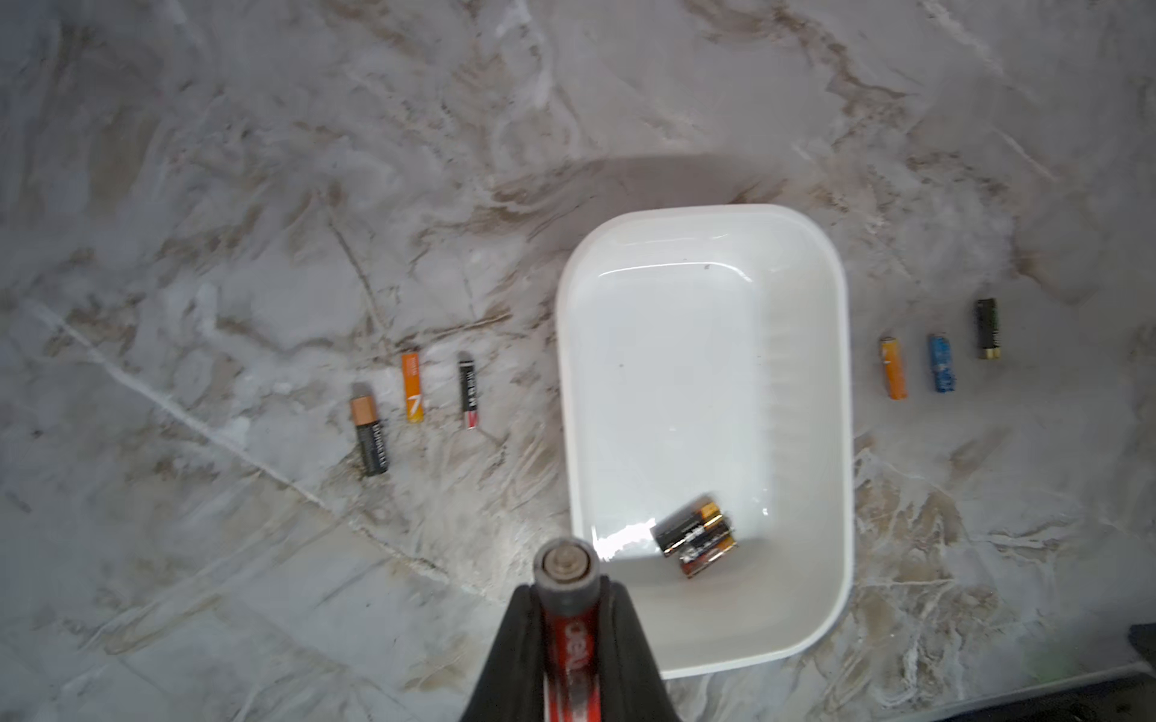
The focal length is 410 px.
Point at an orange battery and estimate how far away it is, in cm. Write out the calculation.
Location: (410, 386)
Edge pixels: (409, 352), (415, 422)
Size in the image = √((415 - 409)² + (422 - 352)²) = 70 px
Real size ≈ 4.4 cm
Distance from the camera = focal length · real size / size in the image = 410 · 4.4 / 70 = 25.8 cm
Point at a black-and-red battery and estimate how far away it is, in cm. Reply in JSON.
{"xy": [468, 389], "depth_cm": 27.3}
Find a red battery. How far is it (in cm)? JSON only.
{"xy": [570, 645], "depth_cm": 8.0}
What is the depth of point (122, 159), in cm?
24.2
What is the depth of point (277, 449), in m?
0.26
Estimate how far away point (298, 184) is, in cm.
25.4
